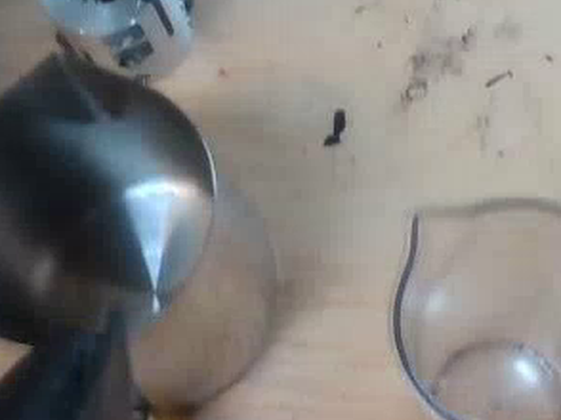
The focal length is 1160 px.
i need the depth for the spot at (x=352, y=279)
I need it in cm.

36.6 cm

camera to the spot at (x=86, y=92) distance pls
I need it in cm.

30.5 cm

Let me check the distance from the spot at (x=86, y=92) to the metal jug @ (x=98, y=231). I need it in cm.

4.2 cm

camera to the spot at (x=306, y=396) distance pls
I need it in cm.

35.5 cm

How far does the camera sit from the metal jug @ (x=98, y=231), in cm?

32.5 cm

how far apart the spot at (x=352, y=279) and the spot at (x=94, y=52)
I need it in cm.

11.0 cm

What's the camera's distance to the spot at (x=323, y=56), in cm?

39.2 cm

